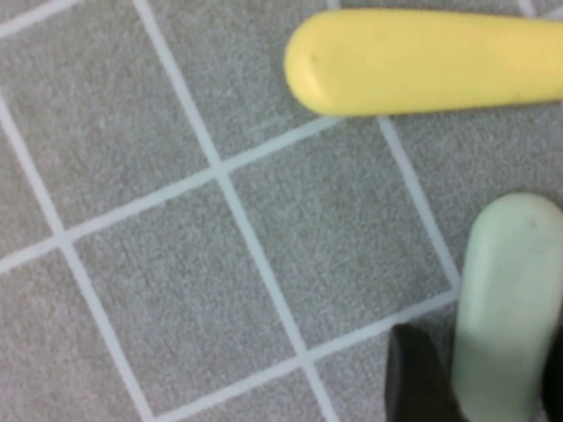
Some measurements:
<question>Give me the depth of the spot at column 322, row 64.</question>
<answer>Looks like 0.112 metres.</answer>
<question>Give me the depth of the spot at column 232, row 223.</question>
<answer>Looks like 0.123 metres.</answer>
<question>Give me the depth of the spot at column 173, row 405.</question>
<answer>Looks like 0.125 metres.</answer>
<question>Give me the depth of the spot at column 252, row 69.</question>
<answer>Looks like 0.122 metres.</answer>
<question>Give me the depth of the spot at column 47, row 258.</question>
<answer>Looks like 0.124 metres.</answer>
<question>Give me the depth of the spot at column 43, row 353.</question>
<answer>Looks like 0.125 metres.</answer>
